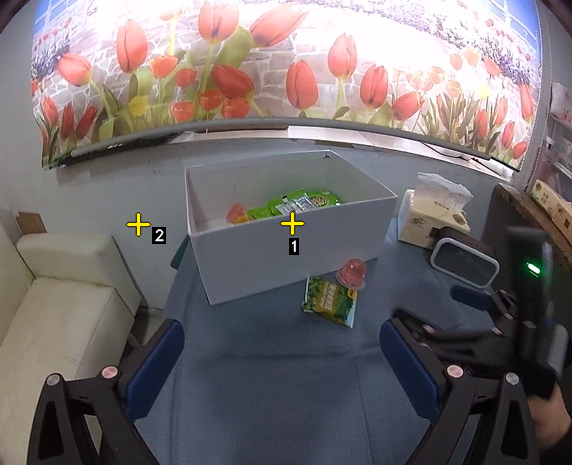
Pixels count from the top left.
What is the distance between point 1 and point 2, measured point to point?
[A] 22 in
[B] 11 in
A
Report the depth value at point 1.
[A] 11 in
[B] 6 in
A
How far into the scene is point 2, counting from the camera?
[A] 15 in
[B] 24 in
B
